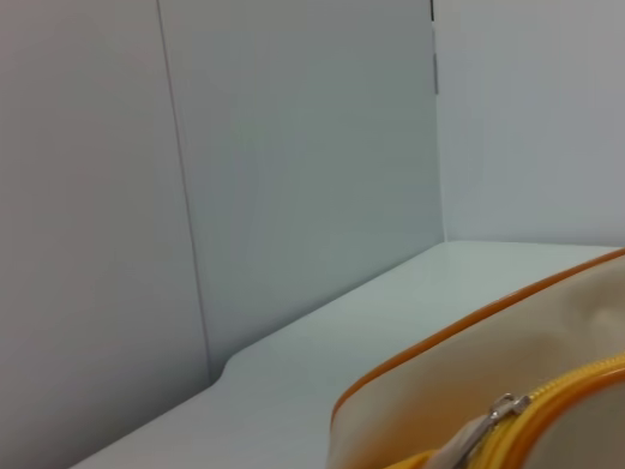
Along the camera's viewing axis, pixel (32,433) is 43.3 cm out.
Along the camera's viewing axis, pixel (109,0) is 46.2 cm out.
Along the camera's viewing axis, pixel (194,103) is 52.8 cm out.
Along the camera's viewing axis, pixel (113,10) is 46.4 cm out.
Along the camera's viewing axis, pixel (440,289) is 66.9 cm out.
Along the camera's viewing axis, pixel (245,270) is 58.1 cm out.
